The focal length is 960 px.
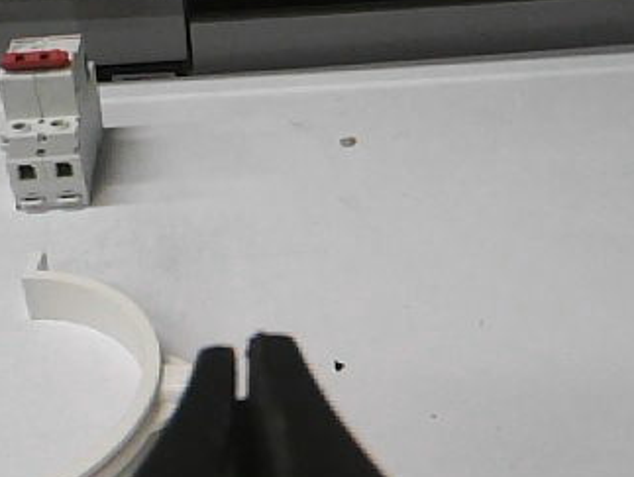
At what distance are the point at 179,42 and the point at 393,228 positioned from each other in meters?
0.211

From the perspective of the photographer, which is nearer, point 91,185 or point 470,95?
point 91,185

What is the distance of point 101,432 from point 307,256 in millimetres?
125

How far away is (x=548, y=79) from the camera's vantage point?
0.563 meters

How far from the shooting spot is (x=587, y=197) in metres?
0.463

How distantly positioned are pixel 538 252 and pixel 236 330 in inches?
5.39

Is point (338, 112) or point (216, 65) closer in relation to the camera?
point (338, 112)

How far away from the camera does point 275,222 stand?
0.451 metres

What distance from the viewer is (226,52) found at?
586 millimetres

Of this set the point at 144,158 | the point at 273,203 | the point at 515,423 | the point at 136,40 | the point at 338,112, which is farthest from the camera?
the point at 136,40

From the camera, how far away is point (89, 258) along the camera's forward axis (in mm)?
431

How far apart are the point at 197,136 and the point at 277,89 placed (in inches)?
2.69

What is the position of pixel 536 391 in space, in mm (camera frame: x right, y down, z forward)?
(78, 54, 361)

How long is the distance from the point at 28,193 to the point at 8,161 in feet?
0.063

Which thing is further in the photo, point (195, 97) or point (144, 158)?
point (195, 97)

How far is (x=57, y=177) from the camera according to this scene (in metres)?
0.452

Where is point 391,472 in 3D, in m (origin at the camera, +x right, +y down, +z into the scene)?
(0.024, 0.077, 0.332)

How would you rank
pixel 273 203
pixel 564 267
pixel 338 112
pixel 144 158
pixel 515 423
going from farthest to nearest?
pixel 338 112 > pixel 144 158 > pixel 273 203 > pixel 564 267 > pixel 515 423

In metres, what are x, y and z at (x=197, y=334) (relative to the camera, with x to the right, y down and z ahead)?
(-0.048, 0.038, 0.389)

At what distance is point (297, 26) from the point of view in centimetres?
58.1

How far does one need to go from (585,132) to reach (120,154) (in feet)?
0.798

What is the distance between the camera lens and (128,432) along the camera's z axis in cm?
32.0

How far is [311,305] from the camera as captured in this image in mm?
402
